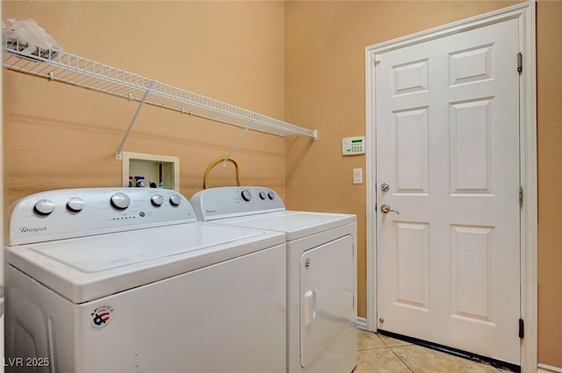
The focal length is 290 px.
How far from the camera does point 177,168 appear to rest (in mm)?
1646

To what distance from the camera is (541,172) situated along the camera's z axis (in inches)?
62.9

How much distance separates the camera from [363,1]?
216cm

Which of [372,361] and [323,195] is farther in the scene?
[323,195]

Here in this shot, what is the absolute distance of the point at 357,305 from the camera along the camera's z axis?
2.19 metres

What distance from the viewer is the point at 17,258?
2.50 feet

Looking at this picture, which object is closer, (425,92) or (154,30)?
(154,30)

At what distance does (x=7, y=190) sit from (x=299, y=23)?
2351 millimetres

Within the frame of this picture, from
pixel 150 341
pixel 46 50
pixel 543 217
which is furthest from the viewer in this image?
pixel 543 217

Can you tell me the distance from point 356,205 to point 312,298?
3.69ft

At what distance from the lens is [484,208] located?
5.80 ft

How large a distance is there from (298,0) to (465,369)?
2.97 meters

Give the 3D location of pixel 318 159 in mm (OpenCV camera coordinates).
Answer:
(311, -227, 2385)

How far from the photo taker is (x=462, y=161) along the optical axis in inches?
72.0

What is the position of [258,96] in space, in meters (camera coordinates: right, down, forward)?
(-0.18, -0.72, 2.28)

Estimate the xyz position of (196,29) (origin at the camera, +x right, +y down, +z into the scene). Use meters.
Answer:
(-0.52, -0.97, 1.77)

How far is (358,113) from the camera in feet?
7.19

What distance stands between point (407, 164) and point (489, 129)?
508mm

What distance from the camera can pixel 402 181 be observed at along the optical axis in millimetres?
2031

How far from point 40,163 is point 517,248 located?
96.4 inches

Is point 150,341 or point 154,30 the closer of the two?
point 150,341

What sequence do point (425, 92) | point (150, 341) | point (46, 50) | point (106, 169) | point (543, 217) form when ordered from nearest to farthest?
1. point (150, 341)
2. point (46, 50)
3. point (106, 169)
4. point (543, 217)
5. point (425, 92)

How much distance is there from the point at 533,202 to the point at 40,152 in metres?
2.44
